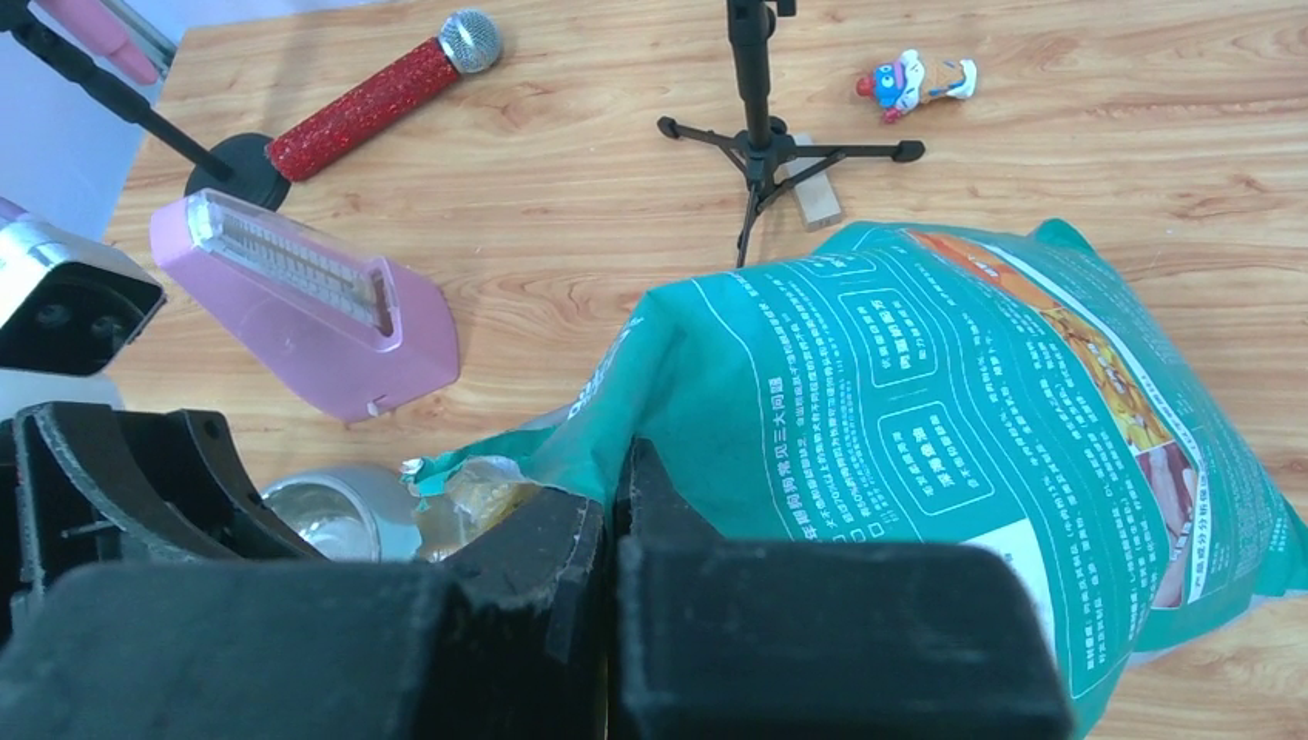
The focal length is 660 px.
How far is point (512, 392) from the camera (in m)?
0.49
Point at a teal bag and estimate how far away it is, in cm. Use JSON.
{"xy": [924, 384], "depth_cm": 15.9}
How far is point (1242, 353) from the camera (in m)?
0.39
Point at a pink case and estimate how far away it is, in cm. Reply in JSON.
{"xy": [357, 370], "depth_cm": 45.7}
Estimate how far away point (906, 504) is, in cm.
14.5
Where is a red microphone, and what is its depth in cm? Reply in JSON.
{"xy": [460, 53], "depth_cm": 57.0}
